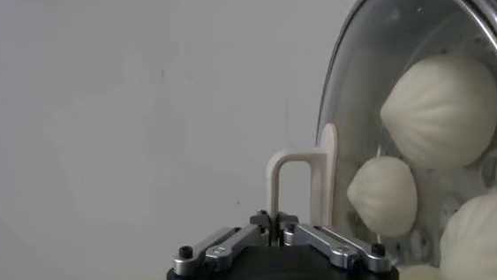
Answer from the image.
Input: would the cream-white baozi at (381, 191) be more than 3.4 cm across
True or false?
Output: true
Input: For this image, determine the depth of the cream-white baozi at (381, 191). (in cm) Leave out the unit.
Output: 25.7
